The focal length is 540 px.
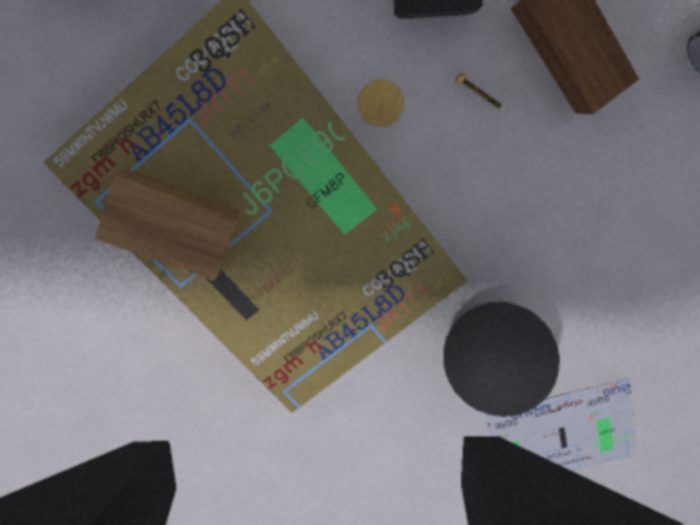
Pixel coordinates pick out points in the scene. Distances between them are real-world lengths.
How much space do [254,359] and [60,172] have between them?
12.6cm

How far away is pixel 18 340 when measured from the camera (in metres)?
0.287

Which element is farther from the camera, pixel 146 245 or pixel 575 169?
pixel 575 169

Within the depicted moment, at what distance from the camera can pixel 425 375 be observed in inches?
12.00

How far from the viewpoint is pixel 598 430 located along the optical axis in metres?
0.321

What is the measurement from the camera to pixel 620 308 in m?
0.299

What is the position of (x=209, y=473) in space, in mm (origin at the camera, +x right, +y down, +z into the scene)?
(-82, 122, 316)

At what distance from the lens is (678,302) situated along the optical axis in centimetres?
29.9

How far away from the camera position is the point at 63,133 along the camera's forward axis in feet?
0.845

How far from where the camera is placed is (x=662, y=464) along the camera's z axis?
1.086ft

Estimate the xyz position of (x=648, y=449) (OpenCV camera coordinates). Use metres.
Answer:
(0.182, 0.114, 0.327)

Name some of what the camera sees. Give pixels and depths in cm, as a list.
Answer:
- bolt (476, 89): 25.7 cm
- block (166, 223): 24.0 cm
- card (576, 426): 31.9 cm
- coin (381, 102): 25.8 cm
- book (295, 196): 25.7 cm
- ball (500, 359): 24.5 cm

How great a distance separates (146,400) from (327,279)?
0.125 m

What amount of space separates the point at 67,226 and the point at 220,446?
5.72 inches

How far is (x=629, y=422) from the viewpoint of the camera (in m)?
0.320

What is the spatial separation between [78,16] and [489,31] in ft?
0.611
